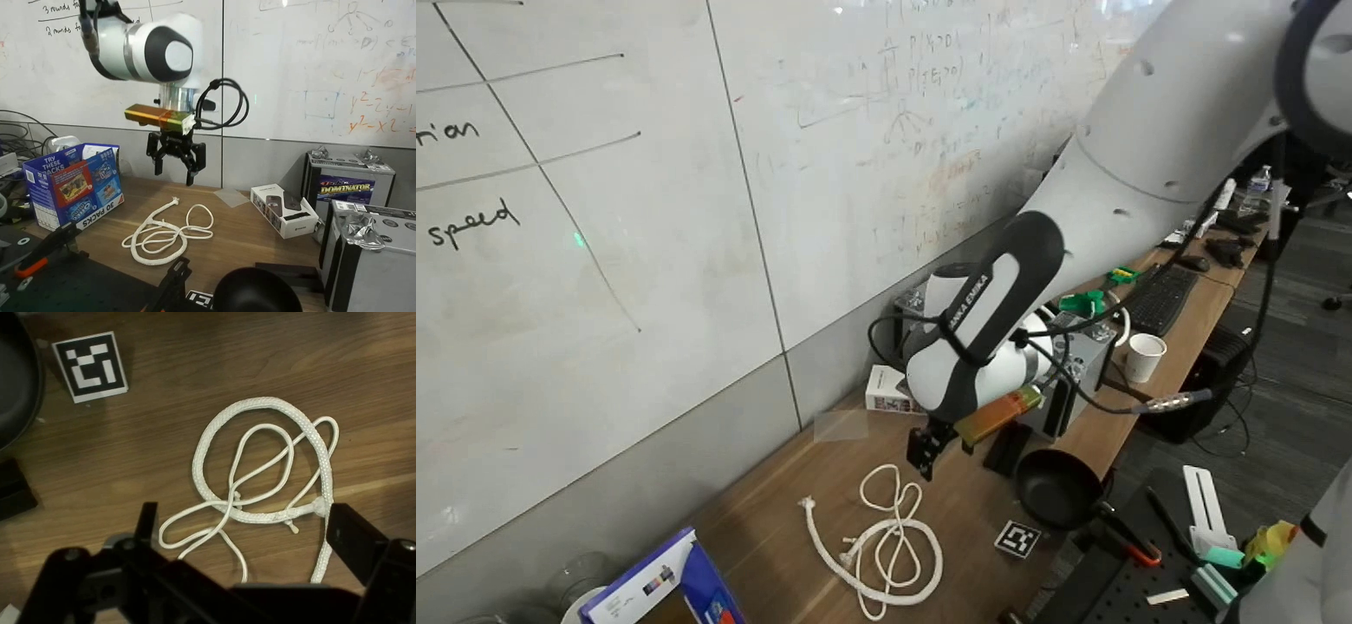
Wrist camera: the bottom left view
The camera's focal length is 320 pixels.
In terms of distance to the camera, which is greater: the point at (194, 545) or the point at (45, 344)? The point at (194, 545) is farther.
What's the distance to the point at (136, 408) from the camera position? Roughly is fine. Close to 38 centimetres.
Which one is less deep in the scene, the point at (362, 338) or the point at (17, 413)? The point at (17, 413), it seems.
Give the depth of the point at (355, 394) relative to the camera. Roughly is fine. Depth: 42 centimetres.
